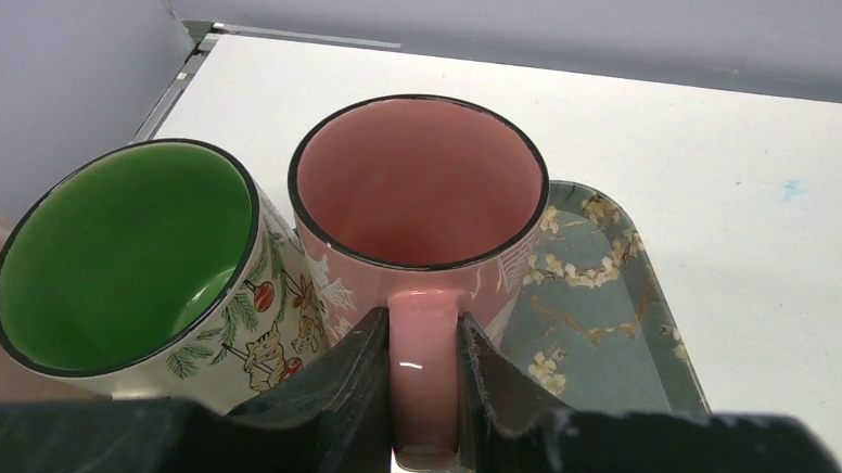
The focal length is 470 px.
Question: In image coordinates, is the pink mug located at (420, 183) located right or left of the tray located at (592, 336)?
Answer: Left.

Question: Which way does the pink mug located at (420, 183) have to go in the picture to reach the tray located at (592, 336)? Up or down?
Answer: Down.

